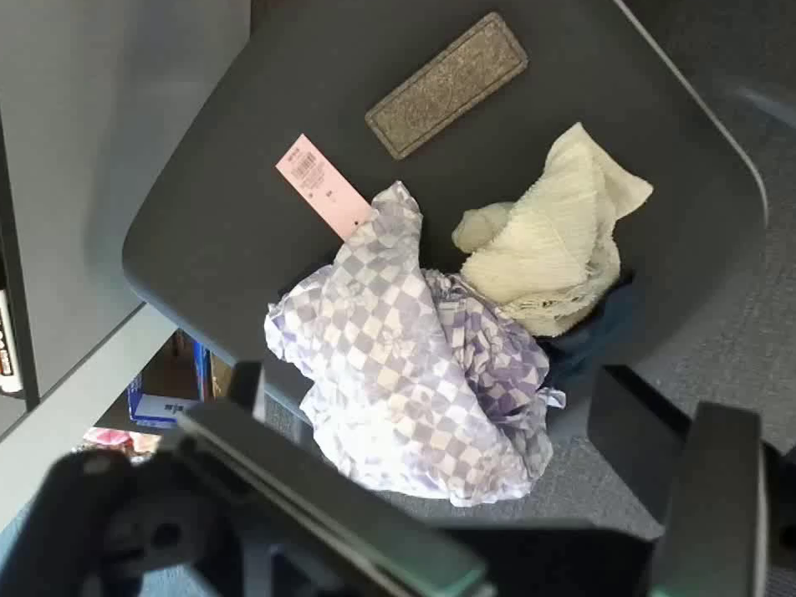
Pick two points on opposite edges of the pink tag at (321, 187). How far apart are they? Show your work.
True size ≈ 4.0 cm
Opposite edges: (307, 201), (338, 172)
Apparent size = √((338 − 307)² + (201 − 172)²) = 42 px
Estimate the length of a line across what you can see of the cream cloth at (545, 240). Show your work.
True size ≈ 14.3 cm
Opposite edges: (493, 300), (614, 162)
Apparent size = √((614 − 493)² + (300 − 162)²) = 184 px
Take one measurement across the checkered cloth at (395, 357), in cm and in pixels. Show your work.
True size ≈ 25.9 cm
Opposite edges: (320, 269), (515, 497)
Apparent size = √((515 − 320)² + (497 − 269)²) = 300 px
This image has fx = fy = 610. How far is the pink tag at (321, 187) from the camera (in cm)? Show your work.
Distance from the camera = focal length × true size / apparent size = 610 × 4.0 / 42 = 58.1 cm
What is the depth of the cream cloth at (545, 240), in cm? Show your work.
Distance from the camera = focal length × true size / apparent size = 610 × 14.3 / 184 = 47.4 cm
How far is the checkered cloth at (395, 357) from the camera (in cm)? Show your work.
Distance from the camera = focal length × true size / apparent size = 610 × 25.9 / 300 = 52.7 cm
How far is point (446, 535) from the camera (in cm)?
7.9
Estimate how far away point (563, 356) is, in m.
0.562
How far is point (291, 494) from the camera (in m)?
0.088
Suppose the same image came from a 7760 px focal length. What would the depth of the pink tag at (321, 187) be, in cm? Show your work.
Distance from the camera = focal length × true size / apparent size = 7760 × 4.0 / 42 = 739.0 cm
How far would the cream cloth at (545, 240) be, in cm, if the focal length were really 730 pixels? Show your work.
Distance from the camera = focal length × true size / apparent size = 730 × 14.3 / 184 = 56.7 cm
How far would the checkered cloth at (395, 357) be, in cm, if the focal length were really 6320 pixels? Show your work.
Distance from the camera = focal length × true size / apparent size = 6320 × 25.9 / 300 = 545.6 cm
